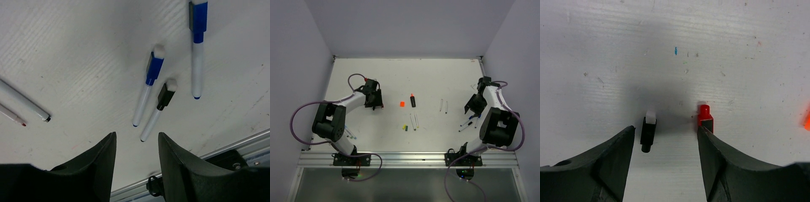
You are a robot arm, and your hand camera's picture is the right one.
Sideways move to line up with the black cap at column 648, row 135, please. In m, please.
0.019 meters left to line up with the black cap at column 648, row 135.
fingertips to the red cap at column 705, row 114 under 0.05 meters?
yes
